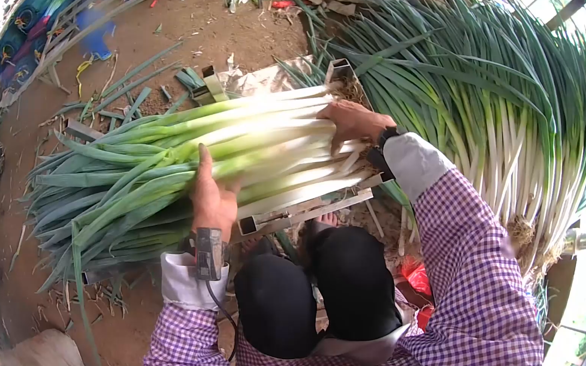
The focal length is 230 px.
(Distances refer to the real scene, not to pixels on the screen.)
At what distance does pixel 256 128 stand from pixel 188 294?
28.7cm

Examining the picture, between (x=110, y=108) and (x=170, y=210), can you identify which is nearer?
(x=170, y=210)

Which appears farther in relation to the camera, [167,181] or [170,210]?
[170,210]

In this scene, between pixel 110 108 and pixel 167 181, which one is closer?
pixel 167 181

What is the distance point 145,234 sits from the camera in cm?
40.7

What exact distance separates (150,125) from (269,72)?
561 mm

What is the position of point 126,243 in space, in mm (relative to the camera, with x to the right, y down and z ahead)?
(-358, 131, 396)

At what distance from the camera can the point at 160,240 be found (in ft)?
1.392

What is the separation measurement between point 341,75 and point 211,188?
1.279 feet

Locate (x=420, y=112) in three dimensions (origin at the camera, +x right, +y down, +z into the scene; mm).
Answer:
(418, -229, 652)

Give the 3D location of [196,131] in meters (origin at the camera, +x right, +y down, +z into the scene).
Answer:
(-0.195, -0.104, 0.435)

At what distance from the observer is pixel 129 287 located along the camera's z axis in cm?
71.1

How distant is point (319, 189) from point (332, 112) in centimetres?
17.0

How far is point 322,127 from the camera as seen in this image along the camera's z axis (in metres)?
0.427

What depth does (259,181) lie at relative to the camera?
44.8 cm

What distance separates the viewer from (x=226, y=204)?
34.8 cm

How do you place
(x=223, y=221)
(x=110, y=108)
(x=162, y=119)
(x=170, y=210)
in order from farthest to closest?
(x=110, y=108)
(x=162, y=119)
(x=170, y=210)
(x=223, y=221)

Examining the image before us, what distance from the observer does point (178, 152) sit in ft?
1.158

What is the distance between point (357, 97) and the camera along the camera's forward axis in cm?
49.0

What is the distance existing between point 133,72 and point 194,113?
77.7cm

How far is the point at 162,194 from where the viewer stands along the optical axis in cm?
34.0

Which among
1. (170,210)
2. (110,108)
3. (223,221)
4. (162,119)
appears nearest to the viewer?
(223,221)

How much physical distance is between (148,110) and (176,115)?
1.782 ft
